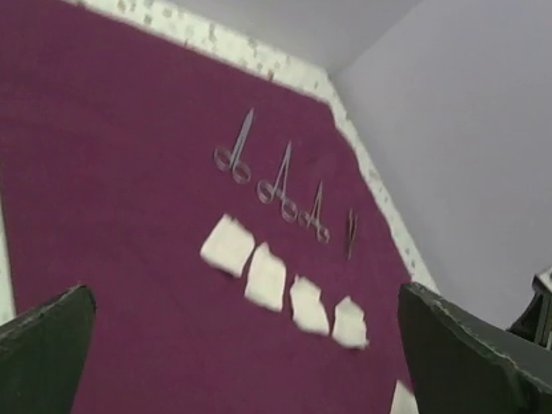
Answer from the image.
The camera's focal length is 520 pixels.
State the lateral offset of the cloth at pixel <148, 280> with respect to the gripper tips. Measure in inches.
Left by 4.1 in
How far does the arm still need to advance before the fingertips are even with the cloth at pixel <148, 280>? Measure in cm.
17.9 cm
